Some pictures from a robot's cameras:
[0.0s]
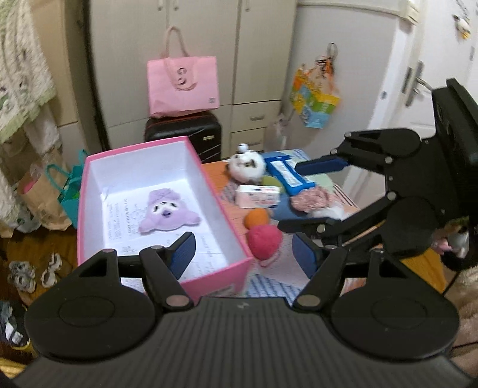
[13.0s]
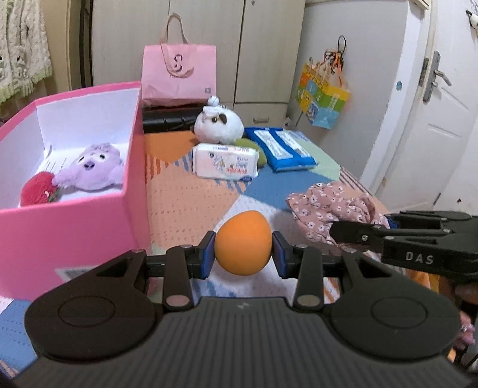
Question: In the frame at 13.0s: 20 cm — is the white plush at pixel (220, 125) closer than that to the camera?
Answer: Nope.

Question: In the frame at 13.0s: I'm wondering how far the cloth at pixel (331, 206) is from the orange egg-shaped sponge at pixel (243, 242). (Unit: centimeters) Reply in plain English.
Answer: The distance from the orange egg-shaped sponge at pixel (243, 242) to the cloth at pixel (331, 206) is 10.3 cm.

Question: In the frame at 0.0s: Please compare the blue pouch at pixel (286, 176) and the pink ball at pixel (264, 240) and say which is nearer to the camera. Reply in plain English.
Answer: When the blue pouch at pixel (286, 176) and the pink ball at pixel (264, 240) are compared by distance to the camera, the closer is the pink ball.

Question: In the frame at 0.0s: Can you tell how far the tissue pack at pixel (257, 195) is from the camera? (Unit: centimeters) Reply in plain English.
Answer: In camera coordinates, the tissue pack at pixel (257, 195) has a depth of 43.1 cm.

